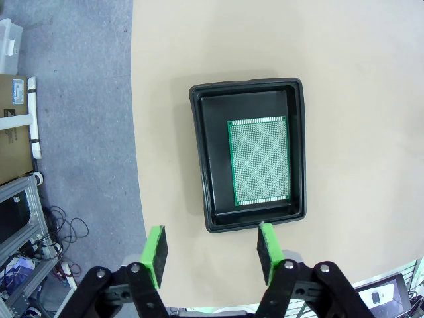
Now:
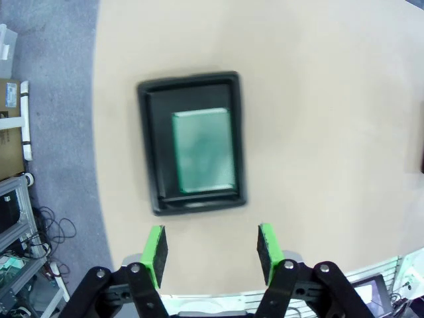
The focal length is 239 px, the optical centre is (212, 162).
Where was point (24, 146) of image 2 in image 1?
[33, 144]
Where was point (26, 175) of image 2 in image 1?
[36, 174]
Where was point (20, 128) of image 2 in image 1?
[28, 126]
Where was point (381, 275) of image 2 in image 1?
[401, 274]
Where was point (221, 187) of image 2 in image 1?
[278, 199]
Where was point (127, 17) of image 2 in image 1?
[172, 8]
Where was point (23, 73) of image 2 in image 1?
[30, 68]
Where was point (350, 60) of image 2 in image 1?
[396, 68]
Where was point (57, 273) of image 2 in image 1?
[69, 273]
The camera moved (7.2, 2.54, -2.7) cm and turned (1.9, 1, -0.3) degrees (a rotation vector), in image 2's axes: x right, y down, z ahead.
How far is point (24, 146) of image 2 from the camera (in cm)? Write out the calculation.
In image 1: (33, 144)
Lens distortion: too large to triangulate
Depth ≈ 114.1 cm
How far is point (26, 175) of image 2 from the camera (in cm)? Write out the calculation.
In image 1: (36, 174)
Lens distortion: too large to triangulate
Depth ≈ 115.2 cm
